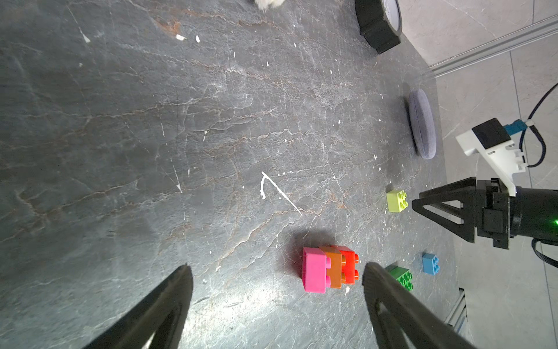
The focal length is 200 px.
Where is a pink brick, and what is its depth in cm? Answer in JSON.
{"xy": [316, 262], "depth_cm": 18.6}
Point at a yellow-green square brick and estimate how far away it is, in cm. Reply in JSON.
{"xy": [396, 195], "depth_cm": 34.7}
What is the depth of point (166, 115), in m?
0.145
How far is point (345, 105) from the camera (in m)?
0.302
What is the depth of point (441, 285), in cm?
51.2
